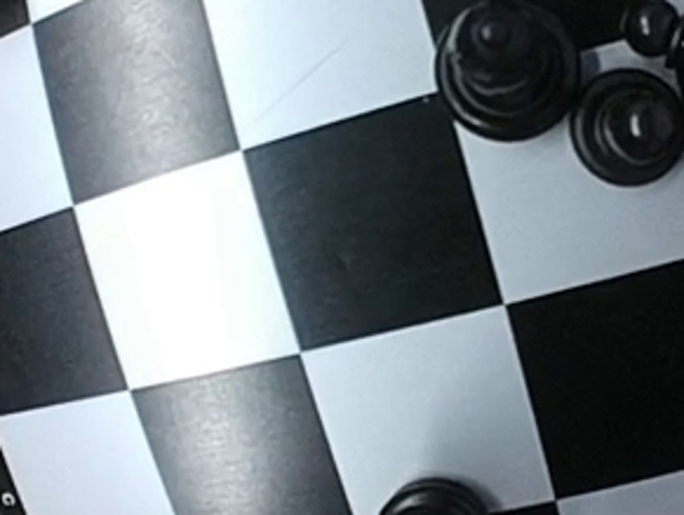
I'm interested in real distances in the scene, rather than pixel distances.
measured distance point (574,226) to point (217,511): 0.074 meters
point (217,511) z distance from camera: 0.130 meters
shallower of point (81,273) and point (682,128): point (682,128)
